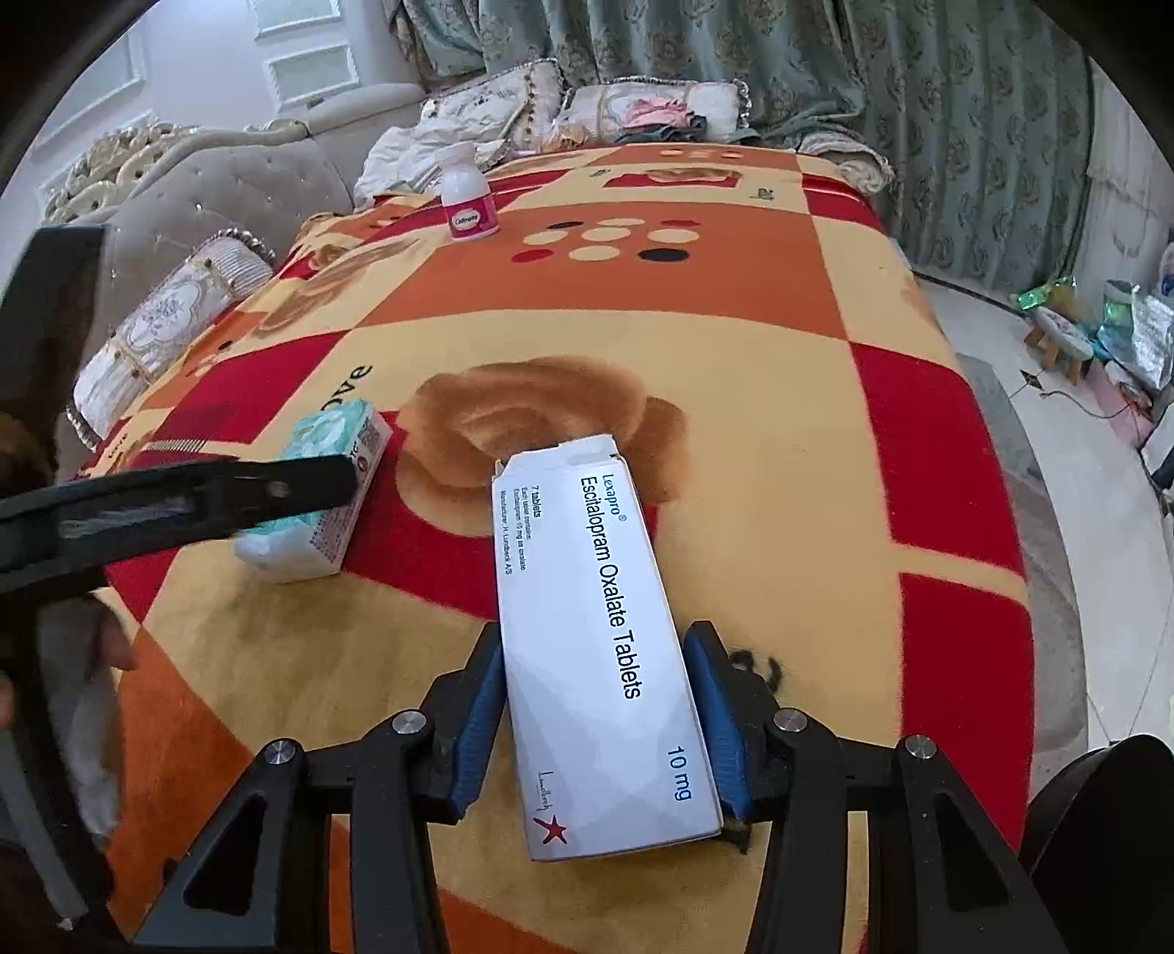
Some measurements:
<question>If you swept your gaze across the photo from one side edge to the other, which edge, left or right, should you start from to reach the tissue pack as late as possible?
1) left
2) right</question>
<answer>2</answer>
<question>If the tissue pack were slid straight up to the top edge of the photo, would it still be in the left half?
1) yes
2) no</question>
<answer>1</answer>
